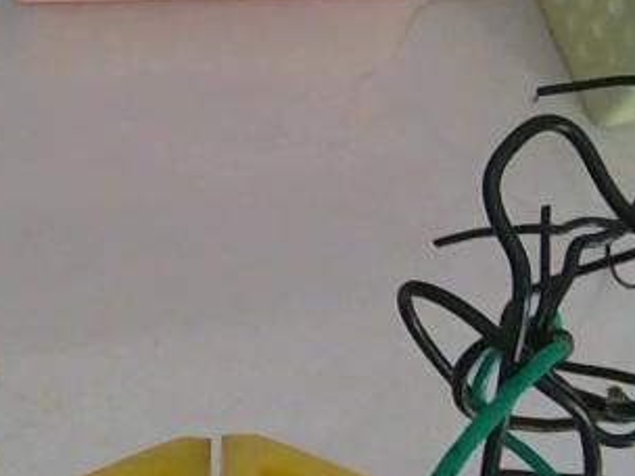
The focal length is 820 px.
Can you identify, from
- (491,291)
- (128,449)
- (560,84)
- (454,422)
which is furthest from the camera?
(560,84)

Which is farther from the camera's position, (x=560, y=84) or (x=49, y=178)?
(x=560, y=84)

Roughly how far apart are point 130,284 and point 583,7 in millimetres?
224

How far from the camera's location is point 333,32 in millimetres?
379

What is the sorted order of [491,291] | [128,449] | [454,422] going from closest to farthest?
1. [128,449]
2. [454,422]
3. [491,291]

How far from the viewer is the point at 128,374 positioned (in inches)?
12.11

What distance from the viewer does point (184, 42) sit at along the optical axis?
36.5 centimetres

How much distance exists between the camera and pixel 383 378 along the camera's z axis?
1.058 feet

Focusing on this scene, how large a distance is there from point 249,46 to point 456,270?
0.134 m

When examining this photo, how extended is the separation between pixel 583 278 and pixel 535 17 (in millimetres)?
129

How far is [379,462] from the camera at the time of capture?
311mm

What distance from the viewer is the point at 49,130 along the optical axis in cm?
33.9

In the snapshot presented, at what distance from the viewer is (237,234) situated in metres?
0.335

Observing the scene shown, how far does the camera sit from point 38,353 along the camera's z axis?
11.99 inches

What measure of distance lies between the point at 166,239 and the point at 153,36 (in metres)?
0.100

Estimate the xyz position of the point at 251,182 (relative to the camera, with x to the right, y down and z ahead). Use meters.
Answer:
(-0.028, -0.023, 0.344)

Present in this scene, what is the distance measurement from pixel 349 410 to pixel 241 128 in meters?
0.126

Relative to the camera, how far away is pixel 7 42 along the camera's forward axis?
1.155 ft

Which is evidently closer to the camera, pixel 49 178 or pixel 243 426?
pixel 243 426

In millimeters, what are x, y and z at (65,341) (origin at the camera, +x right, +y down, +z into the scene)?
(-96, 40, 308)

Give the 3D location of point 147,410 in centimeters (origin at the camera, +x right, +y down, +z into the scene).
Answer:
(-6.3, 6.4, 30.4)

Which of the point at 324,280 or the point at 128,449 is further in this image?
the point at 324,280

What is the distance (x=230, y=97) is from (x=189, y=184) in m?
0.047
